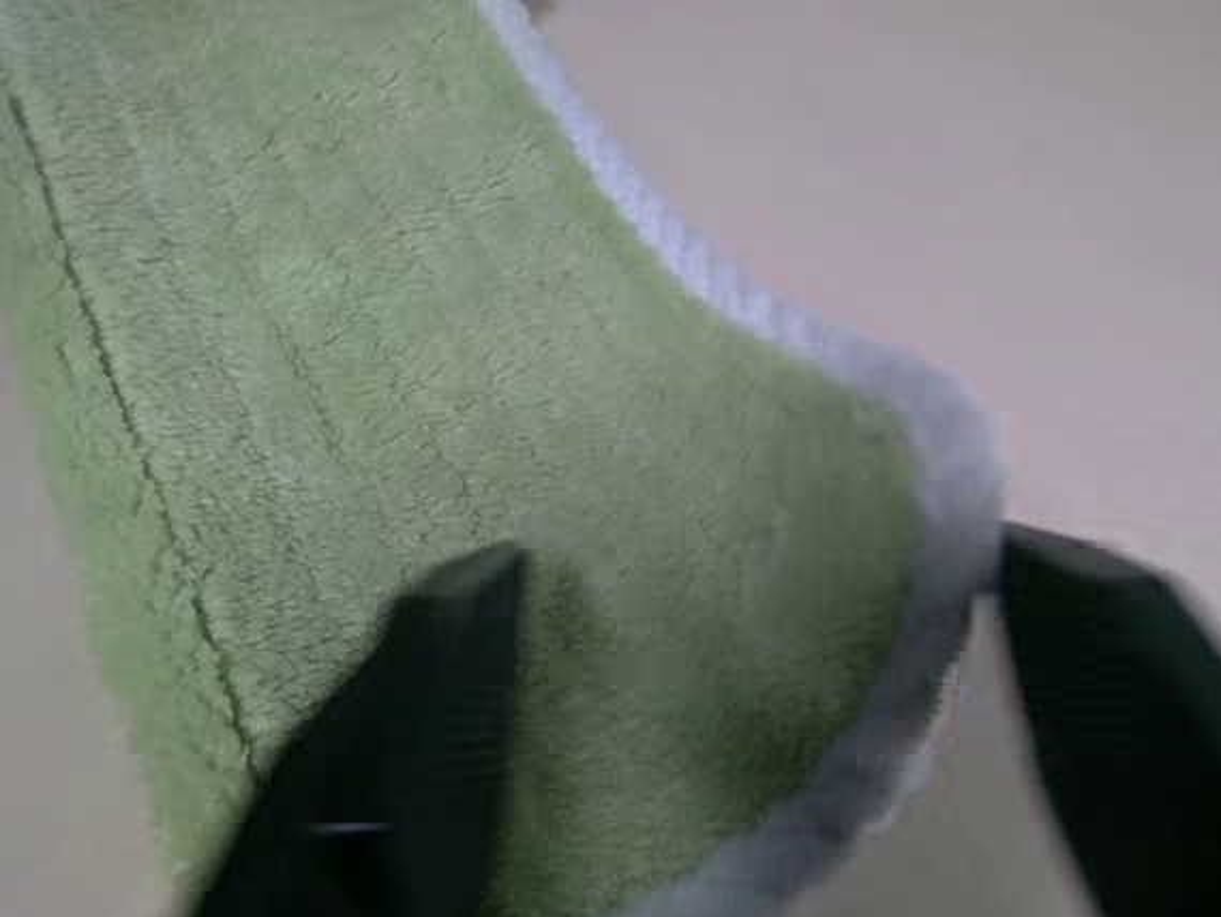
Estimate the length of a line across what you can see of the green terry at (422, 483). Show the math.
Actual span ≈ 11.3 cm
Endpoints: (54, 483), (915, 483)
Apparent span = 915 - 54 = 861 px
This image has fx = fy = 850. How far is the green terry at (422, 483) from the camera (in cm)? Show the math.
Depth = focal length * actual span / apparent span = 850 * 11.3 / 861 = 11.2 cm
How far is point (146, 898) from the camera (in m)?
0.098
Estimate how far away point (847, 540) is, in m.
0.107
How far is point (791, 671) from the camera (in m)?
0.101
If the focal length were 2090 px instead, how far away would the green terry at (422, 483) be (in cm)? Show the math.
Depth = focal length * actual span / apparent span = 2090 * 11.3 / 861 = 27.4 cm
